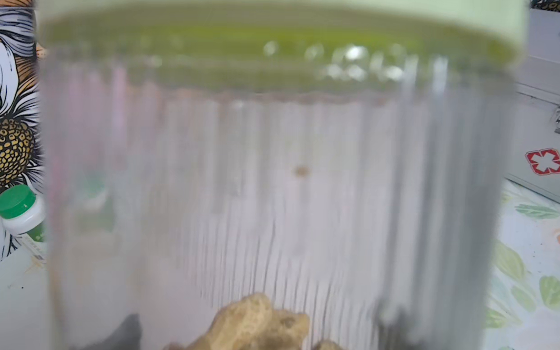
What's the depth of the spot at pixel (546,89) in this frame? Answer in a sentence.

The camera is 369 mm from the spot at pixel (546,89).

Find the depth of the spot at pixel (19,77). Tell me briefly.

Around 373 mm.

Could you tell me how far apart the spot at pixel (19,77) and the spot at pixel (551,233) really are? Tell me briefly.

Approximately 700 mm.

